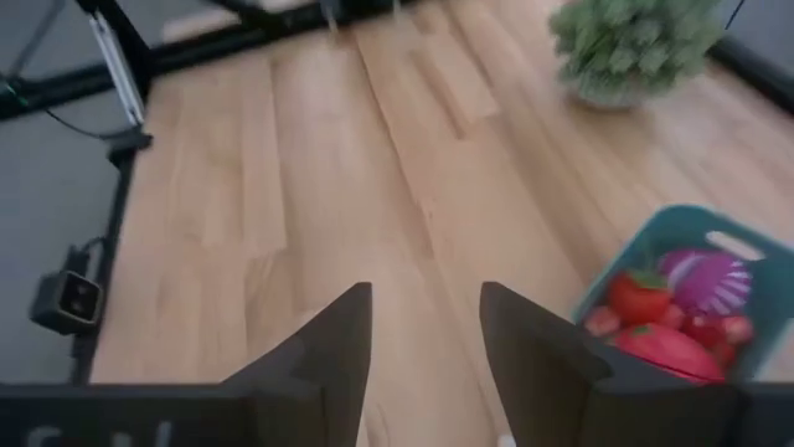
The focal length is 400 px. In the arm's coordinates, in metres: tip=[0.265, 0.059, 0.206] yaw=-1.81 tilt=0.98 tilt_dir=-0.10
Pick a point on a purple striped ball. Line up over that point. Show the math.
Purple striped ball: at (702, 277)
Spot straight below the gripper: (473, 427)
Error right in the picture ≈ 0.174 m
Error up in the picture ≈ 0.085 m
Picture right, in the arm's axes = (cos(yaw), sin(yaw)) = (cos(-1.81), sin(-1.81)) = (-0.237, -0.972)
Picture up, in the arm's axes = (-sin(yaw), cos(yaw)) = (0.972, -0.237)
Move = error right × picture right + error up × picture up = 0.174 × (-0.237, -0.972) + 0.085 × (0.972, -0.237) = (0.041, -0.189) m
Goal = tip + move = (0.265, 0.059) + (0.041, -0.189) = (0.306, -0.130) m
Distance to move = √(0.041² + (-0.189)²) = 0.193 m
Lined up to begin with (within 0.02 m)? 0.193 ≥ 0.02, so no
